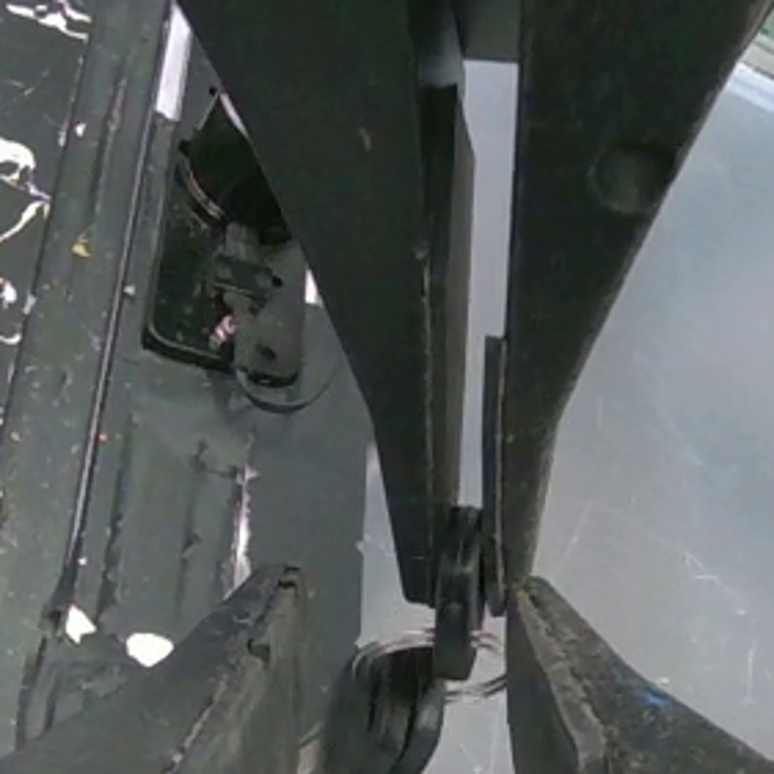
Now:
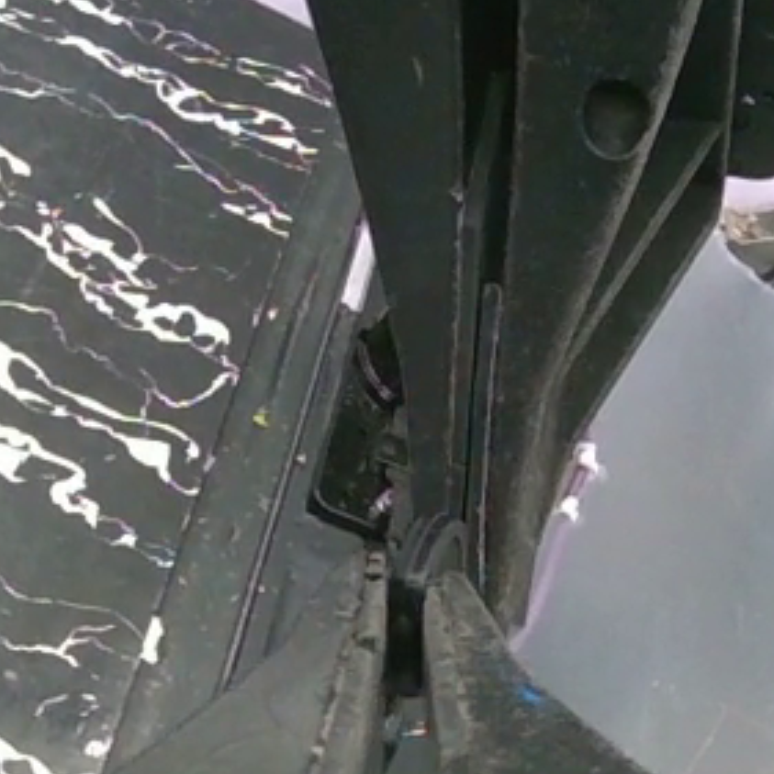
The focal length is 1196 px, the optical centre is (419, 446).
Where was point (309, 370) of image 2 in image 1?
[129, 190]
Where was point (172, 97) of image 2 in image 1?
out of view
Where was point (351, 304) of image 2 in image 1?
[166, 112]
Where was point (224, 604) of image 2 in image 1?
[64, 456]
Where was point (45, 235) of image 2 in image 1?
out of view
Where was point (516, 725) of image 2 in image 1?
on the gripper
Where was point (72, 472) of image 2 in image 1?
out of view
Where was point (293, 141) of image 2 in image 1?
out of view
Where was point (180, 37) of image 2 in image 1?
out of view
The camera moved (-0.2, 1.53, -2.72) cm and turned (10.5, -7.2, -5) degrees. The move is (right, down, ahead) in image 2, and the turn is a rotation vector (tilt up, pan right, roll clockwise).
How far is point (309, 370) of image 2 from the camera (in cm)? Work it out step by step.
Match in image 1: (129, 190)
Lens distortion: small
Corrected for the turn = (129, 190) rotated by (-10.5, 7.2, 5) degrees = (302, 399)
Shift in y = 399 - 370 = 29 px
Pixels from centre = 399 - 446 = -47 px
Depth = (focal length * move down - pixels from centre * move ahead) / shift = (1196 * 1.53 - (-47) * (-2.72)) / 29 = (1829.88 - 127.84) / 29 = 1702.04 / 29 = 58.7 cm
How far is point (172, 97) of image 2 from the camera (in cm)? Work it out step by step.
Match in image 1: out of view, so can't triangulate
Depth ≈ 65.1 cm
